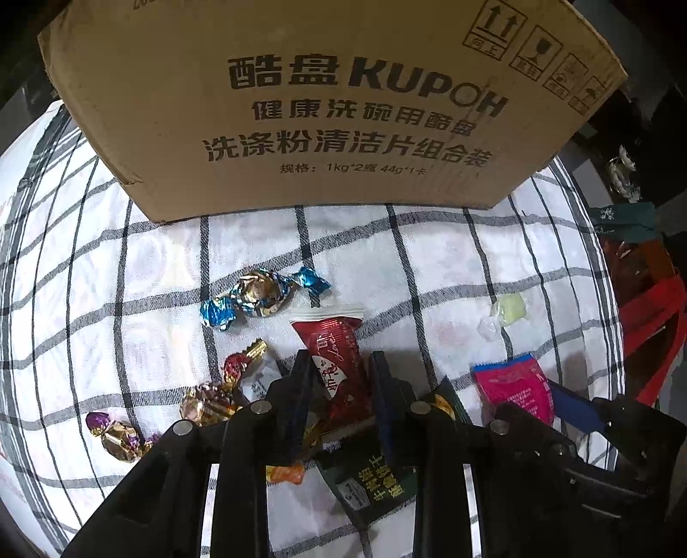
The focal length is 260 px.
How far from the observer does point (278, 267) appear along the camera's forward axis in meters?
0.14

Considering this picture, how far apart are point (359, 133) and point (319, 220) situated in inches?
2.49

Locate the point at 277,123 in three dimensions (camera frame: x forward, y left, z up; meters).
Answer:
(0.081, 0.023, 0.062)

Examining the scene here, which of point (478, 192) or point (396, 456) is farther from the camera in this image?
point (478, 192)

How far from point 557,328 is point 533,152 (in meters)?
0.14

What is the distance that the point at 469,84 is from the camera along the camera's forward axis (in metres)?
0.06

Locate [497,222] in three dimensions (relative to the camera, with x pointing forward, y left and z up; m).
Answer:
(0.171, -0.119, 0.052)

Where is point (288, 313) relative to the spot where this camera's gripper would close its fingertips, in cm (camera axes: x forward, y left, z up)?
(0.1, 2.6, 2.4)

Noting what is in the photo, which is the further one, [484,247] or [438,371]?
[484,247]

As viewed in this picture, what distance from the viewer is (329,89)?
0.226ft

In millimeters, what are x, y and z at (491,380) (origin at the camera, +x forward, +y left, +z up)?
(128, -87, -51)

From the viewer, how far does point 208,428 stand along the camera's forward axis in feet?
0.23

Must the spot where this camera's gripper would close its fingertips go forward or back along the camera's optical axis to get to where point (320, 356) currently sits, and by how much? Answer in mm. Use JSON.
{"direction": "back", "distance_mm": 19}

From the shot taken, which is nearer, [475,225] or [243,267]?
[243,267]

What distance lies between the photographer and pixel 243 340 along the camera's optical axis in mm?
125

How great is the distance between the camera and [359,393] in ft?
0.36

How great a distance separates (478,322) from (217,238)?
163mm

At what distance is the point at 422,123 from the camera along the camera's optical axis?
0.09 metres

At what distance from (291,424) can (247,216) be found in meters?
0.12

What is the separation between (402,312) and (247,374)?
0.09 metres

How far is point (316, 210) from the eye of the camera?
149 millimetres

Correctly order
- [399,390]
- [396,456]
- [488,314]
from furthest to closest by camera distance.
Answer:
[488,314], [399,390], [396,456]

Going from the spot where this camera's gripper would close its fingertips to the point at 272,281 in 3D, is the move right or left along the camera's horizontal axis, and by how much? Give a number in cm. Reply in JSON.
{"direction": "left", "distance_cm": 3.2}

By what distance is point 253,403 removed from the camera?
8.0 cm

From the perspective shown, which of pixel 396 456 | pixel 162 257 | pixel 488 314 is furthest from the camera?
pixel 488 314

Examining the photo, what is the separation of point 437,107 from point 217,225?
127 millimetres

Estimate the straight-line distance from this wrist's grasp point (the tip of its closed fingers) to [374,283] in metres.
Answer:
0.04
